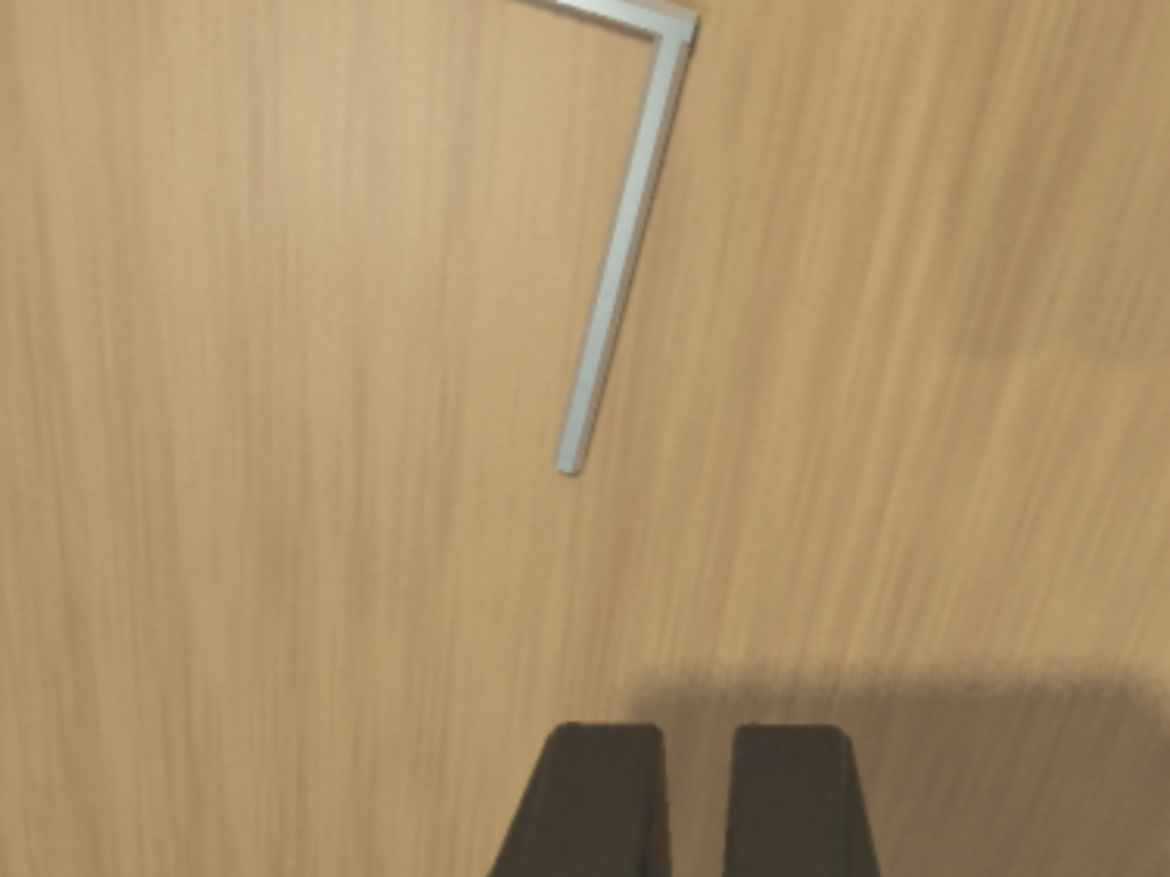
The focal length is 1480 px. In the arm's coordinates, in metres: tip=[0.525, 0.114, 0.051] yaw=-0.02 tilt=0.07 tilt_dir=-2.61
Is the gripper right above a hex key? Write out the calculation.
Hex key: pixel (636, 166)
Where the gripper would land: (770, 412)
Offset right in the picture ≈ -0.017 m
Offset up in the picture ≈ 0.038 m
Picture right, in the arm's axes = (cos(yaw), sin(yaw)) = (cos(-0.02), sin(-0.02)) = (1.000, -0.020)
Picture up, in the arm's axes = (-sin(yaw), cos(yaw)) = (0.020, 1.000)
Move = offset right × picture right + offset up × picture up = -0.017 × (1.000, -0.020) + 0.038 × (0.020, 1.000) = (-0.016, 0.038) m
Goal = tip + move = (0.525, 0.114) + (-0.016, 0.038) = (0.509, 0.152) m
Distance to move = √((-0.016)² + 0.038²) = 0.041 m
Lined up (within 0.02 m)? 0.041 ≥ 0.02, so no
